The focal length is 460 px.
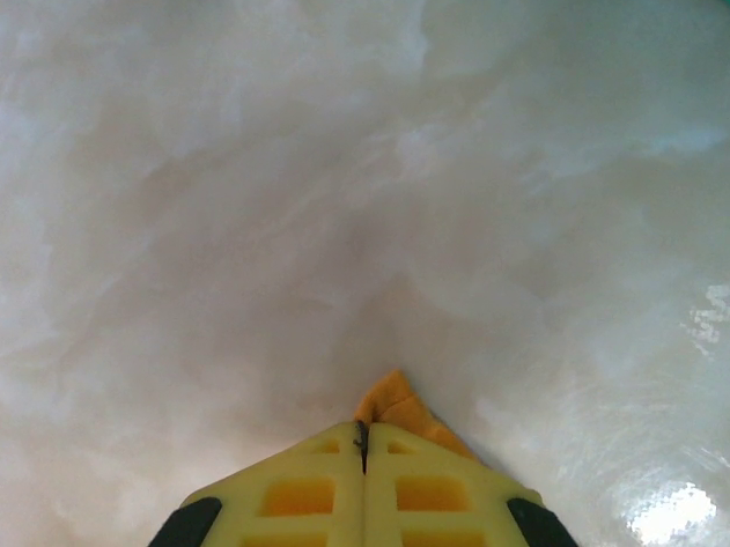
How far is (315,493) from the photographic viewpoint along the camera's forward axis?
0.235 ft

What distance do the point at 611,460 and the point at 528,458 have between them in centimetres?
1.7

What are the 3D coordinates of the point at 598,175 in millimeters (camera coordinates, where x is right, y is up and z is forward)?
(46, 19, 88)

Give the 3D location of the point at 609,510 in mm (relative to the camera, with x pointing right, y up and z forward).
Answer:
(51, -49, 94)

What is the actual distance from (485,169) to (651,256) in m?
0.04

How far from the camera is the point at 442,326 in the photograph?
0.306 feet

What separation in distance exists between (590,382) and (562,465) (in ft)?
0.06

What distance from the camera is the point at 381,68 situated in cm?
9.0

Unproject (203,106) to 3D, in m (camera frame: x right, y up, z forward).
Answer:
(-0.033, 0.034, 0.093)

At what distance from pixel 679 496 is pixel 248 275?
100mm

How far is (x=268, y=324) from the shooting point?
9.6 cm

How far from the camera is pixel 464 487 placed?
6.8 cm

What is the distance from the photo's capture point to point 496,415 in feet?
0.31

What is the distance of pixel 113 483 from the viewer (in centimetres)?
10.2

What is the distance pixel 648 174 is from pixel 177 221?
0.10 meters

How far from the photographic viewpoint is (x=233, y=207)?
9.4cm

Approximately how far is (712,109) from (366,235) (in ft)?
0.23

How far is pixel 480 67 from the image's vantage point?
8.8cm
